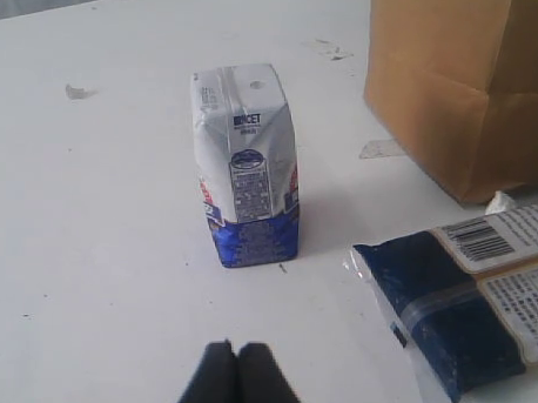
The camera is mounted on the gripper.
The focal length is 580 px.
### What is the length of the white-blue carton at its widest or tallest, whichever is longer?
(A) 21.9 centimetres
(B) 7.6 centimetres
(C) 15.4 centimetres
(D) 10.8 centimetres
(D) 10.8 centimetres

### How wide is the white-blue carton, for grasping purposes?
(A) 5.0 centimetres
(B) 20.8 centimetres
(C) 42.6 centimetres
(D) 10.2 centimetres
(A) 5.0 centimetres

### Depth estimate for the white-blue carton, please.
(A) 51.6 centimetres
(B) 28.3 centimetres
(B) 28.3 centimetres

